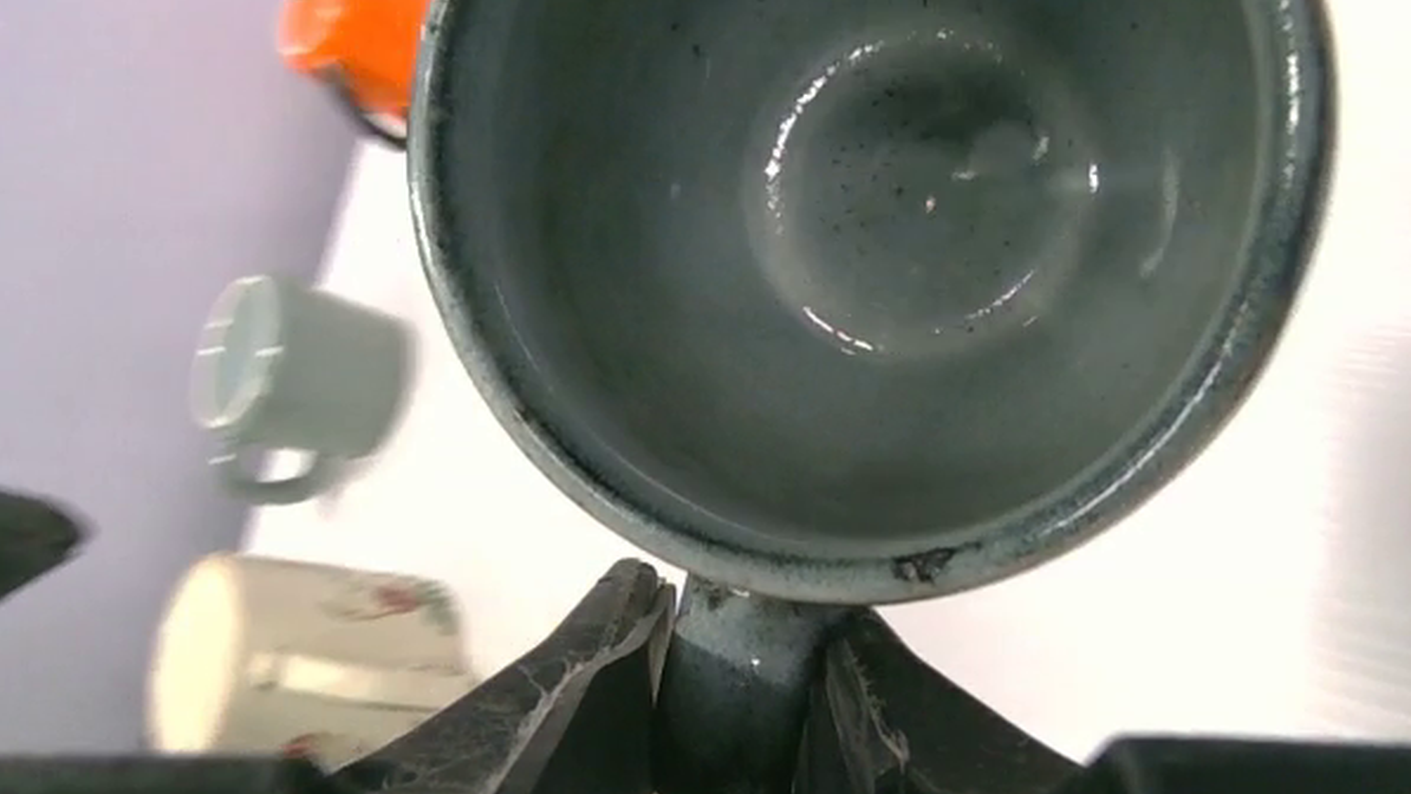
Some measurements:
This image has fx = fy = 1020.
What's the mug @ 308,358's width? In inches, please.
Answer: 4.9
what depth is the mug @ 308,358 at
In inches, please.
Answer: 22.0
